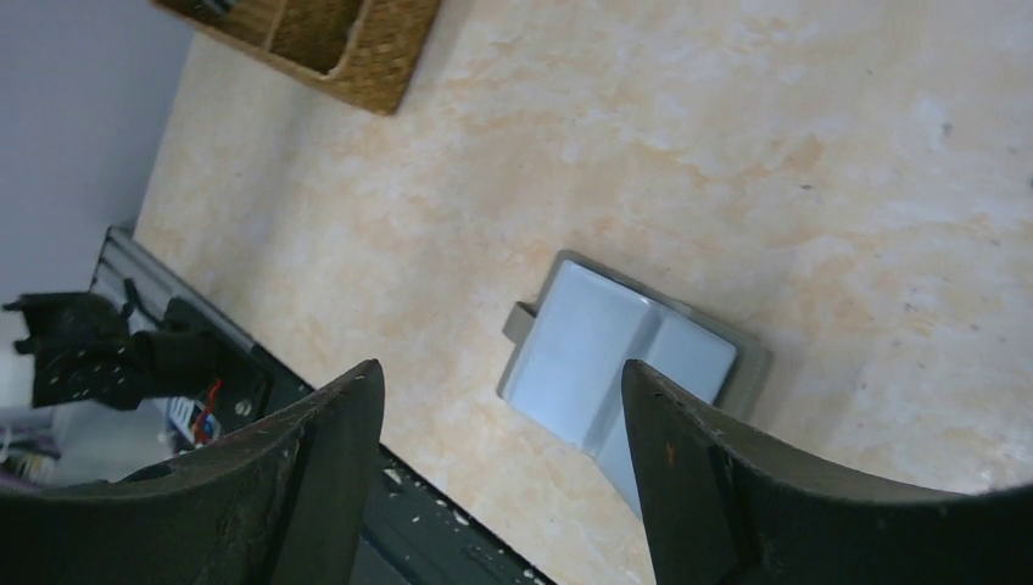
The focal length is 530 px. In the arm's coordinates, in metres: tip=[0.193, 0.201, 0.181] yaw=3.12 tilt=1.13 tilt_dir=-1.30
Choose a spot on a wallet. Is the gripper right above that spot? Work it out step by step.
Wallet: at (610, 354)
Where the gripper would land: (667, 378)
Gap right in the picture ~ -0.027 m
Gap up in the picture ~ 0.013 m
Picture right, in the arm's axes = (cos(yaw), sin(yaw)) = (cos(3.12), sin(3.12)) = (-1.000, 0.022)
Picture up, in the arm's axes = (-sin(yaw), cos(yaw)) = (-0.022, -1.000)
Move = gap right * picture right + gap up * picture up = -0.027 * (-1.000, 0.022) + 0.013 * (-0.022, -1.000) = (0.027, -0.014) m
Goal = tip + move = (0.193, 0.201) + (0.027, -0.014) = (0.220, 0.187) m
Distance to move = sqrt(0.027**2 + (-0.014)**2) = 0.030 m
Lined up (within 0.02 m)? 0.030 >= 0.02, so no
